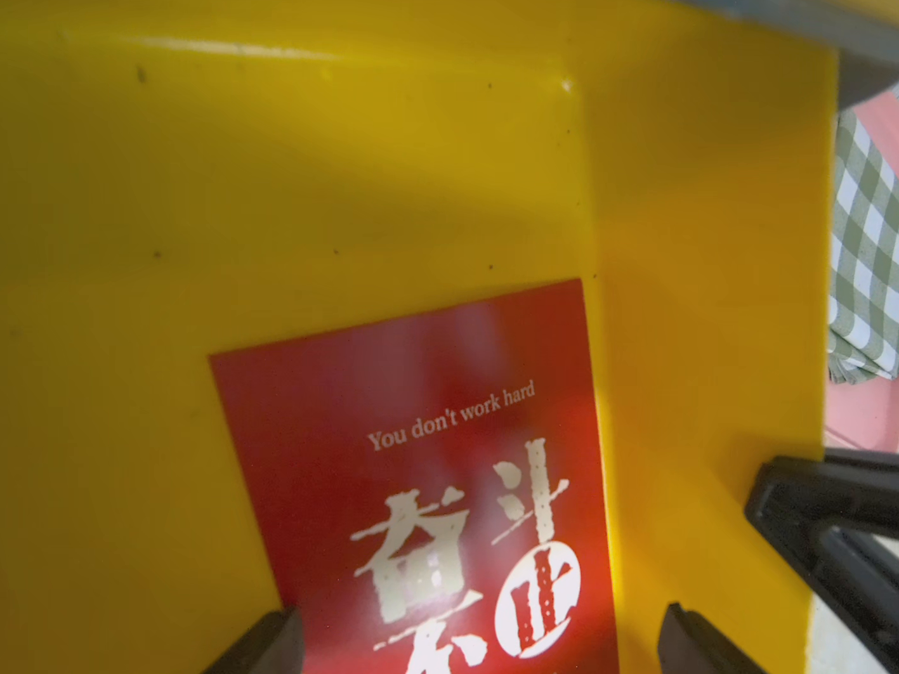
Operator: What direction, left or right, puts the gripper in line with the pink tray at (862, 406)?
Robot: right
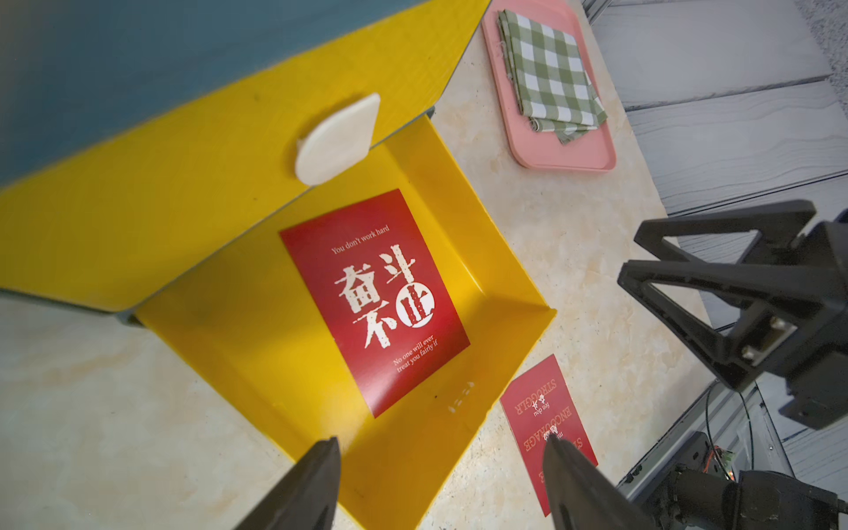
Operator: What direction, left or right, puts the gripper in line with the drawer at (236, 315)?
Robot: left
